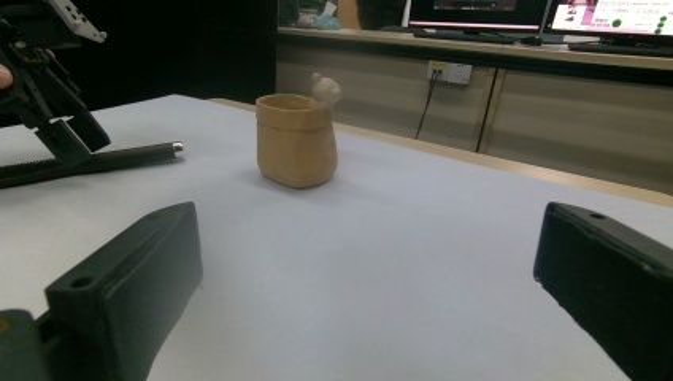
Please verify whether the lens is less than 790 millimeters from point (449, 26).
a: Yes
b: No

b

Please verify whether the lens is less than 600 millimeters from point (273, 78).
a: No
b: Yes

a

Please verify whether the lens is less than 600 millimeters from the cup at (297, 142).
a: No
b: Yes

b

Please verify whether the lens is less than 200 millimeters from point (19, 257).
a: Yes
b: No

b

